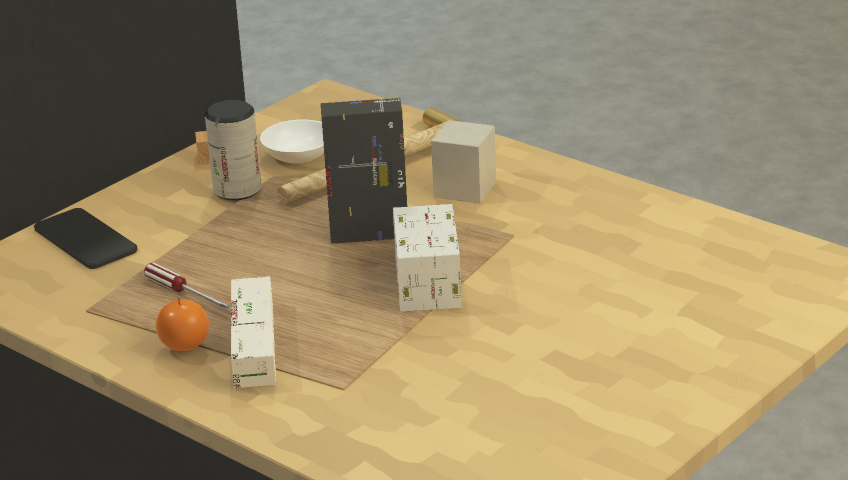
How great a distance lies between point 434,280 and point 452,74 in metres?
2.78

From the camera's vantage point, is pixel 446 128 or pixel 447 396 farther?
pixel 446 128

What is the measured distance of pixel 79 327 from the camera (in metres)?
2.33

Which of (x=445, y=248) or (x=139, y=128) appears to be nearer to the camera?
(x=445, y=248)

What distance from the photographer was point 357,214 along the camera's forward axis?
2.46 metres

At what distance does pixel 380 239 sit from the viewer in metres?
2.48

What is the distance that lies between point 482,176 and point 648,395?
1.677 ft

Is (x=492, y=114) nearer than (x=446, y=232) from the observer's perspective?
No

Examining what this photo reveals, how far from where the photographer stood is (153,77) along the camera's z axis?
2933mm

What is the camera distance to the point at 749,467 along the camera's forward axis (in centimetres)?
347.9

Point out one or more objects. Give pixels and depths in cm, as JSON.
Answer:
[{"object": "phone", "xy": [85, 238], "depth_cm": 250.9}, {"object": "screwdriver", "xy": [174, 282], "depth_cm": 237.9}]

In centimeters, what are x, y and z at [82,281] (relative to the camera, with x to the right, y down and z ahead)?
(-43.0, 5.2, 242.8)

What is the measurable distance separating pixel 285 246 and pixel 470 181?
0.868 ft

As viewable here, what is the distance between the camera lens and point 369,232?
247.7cm

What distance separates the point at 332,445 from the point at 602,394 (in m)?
0.31

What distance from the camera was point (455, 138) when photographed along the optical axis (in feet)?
8.36

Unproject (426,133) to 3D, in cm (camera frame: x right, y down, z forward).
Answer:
(0.3, -14.9, 269.7)

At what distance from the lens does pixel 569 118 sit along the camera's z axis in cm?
478.1
